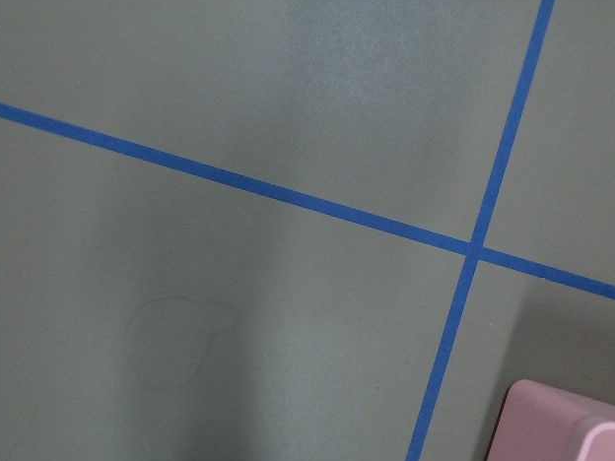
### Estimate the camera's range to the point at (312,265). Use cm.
33.3 centimetres.

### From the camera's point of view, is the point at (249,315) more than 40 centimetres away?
No.

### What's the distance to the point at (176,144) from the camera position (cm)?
32.9 centimetres.

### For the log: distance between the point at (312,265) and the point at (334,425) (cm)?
11.8 centimetres.

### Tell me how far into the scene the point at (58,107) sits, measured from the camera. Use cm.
32.7 centimetres.

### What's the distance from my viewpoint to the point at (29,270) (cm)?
32.7 centimetres.

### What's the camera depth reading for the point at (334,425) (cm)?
33.5 centimetres.

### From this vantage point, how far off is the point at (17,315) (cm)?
32.7 centimetres.

